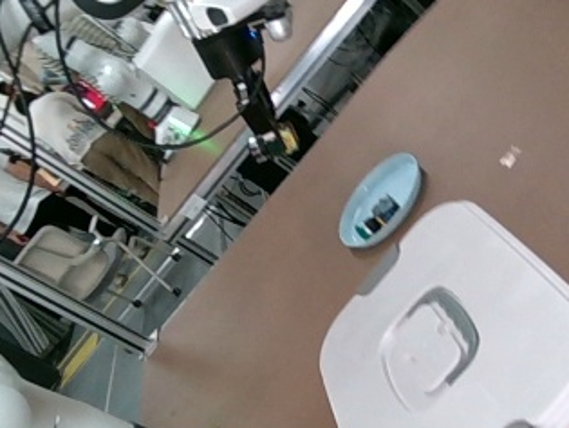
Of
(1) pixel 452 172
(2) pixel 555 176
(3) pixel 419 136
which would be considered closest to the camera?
(2) pixel 555 176

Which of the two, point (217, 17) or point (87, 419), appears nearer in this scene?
point (217, 17)

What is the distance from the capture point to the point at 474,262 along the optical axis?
60.1 centimetres

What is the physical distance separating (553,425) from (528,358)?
0.056m

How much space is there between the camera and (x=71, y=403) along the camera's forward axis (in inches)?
40.00

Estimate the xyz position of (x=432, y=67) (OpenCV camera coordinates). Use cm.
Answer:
(28.7, -28.3, 133.9)

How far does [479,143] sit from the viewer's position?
1.031 metres

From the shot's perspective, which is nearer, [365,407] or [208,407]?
[365,407]

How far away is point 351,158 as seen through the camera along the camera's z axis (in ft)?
4.622

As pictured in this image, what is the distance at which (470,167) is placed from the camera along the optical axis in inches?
39.86

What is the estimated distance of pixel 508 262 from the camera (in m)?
0.560

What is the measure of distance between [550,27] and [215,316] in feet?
2.863

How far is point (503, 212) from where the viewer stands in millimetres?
885

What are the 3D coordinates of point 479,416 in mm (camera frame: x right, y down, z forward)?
(142, 149, 492)

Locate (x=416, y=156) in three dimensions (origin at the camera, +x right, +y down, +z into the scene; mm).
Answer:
(225, -98, 1176)

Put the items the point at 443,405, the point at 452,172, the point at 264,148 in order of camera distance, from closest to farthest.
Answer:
the point at 443,405, the point at 264,148, the point at 452,172

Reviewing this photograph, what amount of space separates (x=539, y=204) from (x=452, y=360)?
354 millimetres

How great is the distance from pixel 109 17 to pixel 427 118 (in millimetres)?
621

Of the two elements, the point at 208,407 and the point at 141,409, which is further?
the point at 141,409

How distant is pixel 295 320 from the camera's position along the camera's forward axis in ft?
3.889

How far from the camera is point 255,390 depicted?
1158 millimetres

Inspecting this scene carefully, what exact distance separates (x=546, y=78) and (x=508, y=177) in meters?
0.182

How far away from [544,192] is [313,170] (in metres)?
0.753
